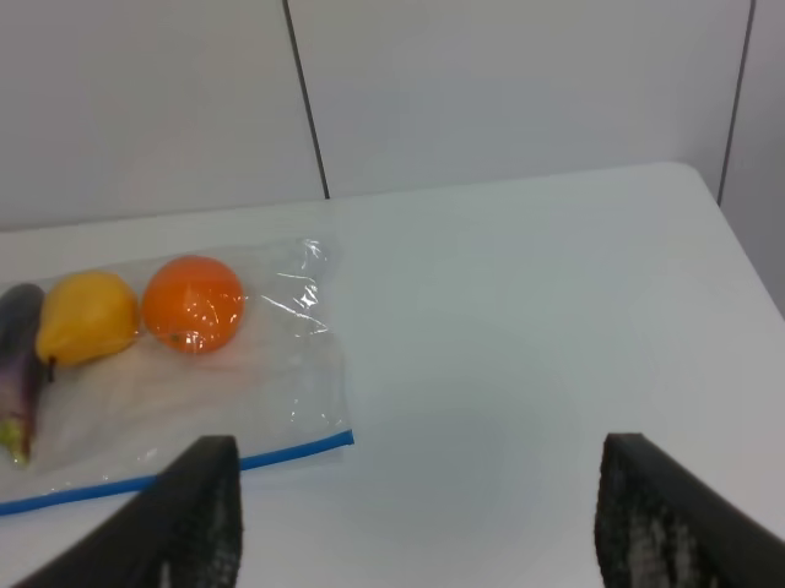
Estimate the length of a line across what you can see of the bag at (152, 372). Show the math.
Actual size: about 22.3 cm
Endpoints: (41, 393), (334, 338)
Size in pixels = sqrt((334 - 41)^2 + (393 - 338)^2) = 298 px
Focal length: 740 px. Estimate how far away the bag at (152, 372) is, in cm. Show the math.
Depth = focal length * actual size / size in pixels = 740 * 22.3 / 298 = 55.4 cm
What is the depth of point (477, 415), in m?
0.508
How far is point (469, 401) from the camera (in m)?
0.519
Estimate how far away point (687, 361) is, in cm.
52.6
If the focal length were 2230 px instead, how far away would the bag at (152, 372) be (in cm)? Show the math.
Depth = focal length * actual size / size in pixels = 2230 * 22.3 / 298 = 166.9 cm
